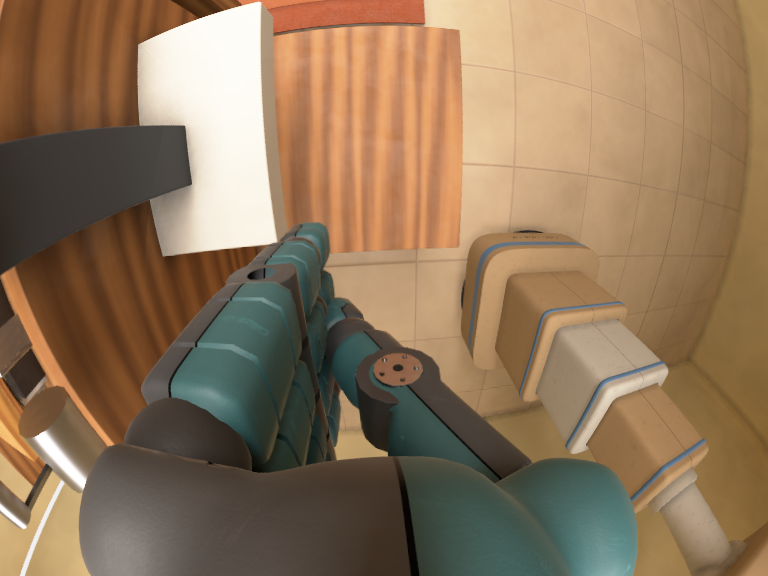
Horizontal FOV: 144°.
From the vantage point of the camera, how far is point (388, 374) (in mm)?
106

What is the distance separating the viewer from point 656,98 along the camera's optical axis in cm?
80.7

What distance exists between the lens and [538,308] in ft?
2.508

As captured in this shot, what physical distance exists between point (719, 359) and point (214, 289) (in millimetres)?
3082

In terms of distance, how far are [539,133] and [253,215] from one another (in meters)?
1.075

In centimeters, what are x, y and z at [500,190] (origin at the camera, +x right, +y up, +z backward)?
(42.3, 35.4, -101.4)

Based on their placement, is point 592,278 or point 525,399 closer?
point 525,399

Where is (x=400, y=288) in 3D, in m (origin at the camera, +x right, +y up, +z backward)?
(0.063, -0.002, -1.169)

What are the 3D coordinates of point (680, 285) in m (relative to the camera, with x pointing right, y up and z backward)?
(1.882, 0.016, -1.284)

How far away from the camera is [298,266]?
10.5 cm

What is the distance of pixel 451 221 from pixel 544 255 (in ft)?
1.750

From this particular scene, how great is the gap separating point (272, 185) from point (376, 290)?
3.000 ft

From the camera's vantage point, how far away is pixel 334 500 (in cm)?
2.6

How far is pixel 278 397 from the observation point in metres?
0.068

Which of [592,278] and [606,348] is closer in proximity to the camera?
[606,348]

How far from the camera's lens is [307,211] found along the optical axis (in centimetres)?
55.3

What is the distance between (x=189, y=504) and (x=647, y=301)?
201.7 cm

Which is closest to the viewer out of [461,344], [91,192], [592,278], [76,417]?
[76,417]

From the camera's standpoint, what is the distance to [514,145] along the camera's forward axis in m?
0.939

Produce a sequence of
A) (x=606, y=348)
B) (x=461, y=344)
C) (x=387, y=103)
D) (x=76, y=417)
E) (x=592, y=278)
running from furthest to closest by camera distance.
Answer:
(x=461, y=344) → (x=592, y=278) → (x=606, y=348) → (x=387, y=103) → (x=76, y=417)

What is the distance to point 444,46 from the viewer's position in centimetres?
42.4

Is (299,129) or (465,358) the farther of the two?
(465,358)

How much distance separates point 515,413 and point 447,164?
155.7 centimetres
